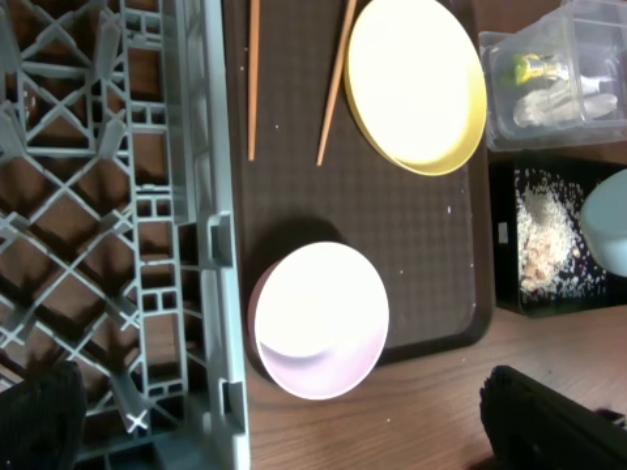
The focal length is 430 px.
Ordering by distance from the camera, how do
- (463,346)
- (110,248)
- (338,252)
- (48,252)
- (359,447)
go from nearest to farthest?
(48,252)
(110,248)
(338,252)
(359,447)
(463,346)

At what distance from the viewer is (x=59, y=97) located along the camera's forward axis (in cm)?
27.1

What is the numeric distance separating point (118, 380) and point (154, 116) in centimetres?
18.5

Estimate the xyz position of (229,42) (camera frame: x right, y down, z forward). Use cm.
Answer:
(-6.9, -15.8, 34.2)

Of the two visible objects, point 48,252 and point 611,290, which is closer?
point 48,252

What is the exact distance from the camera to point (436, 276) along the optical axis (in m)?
0.452

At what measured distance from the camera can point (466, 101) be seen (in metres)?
0.469

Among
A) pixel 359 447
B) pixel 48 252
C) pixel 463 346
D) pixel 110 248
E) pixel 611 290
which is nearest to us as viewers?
pixel 48 252

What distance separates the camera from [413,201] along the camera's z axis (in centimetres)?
44.0

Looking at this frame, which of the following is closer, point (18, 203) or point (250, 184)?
point (18, 203)

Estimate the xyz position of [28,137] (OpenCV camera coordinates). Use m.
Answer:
(-0.181, -0.062, 0.256)

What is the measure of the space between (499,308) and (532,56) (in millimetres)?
278

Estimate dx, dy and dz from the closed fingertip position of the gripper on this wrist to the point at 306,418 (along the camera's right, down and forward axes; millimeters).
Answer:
(1, 125, 272)

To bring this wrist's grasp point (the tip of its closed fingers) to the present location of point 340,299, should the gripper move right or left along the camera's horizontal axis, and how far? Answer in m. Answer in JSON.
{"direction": "right", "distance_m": 0.030}

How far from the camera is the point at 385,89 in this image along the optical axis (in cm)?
42.1

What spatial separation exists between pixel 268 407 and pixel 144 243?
0.556 feet

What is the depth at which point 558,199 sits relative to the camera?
555mm

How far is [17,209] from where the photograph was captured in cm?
26.3

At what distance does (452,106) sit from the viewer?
464 mm

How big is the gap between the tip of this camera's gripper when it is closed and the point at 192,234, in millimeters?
230

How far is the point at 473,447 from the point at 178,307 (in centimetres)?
36.8

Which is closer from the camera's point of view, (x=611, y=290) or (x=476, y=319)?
(x=476, y=319)

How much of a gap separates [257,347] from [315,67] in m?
0.250

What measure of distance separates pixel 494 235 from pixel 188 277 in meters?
0.347

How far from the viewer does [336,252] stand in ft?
1.121

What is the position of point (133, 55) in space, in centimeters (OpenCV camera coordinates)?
(-13.1, -13.1, 30.0)

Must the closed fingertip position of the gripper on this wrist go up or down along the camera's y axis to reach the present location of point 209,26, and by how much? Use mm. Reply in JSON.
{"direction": "up", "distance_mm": 151}
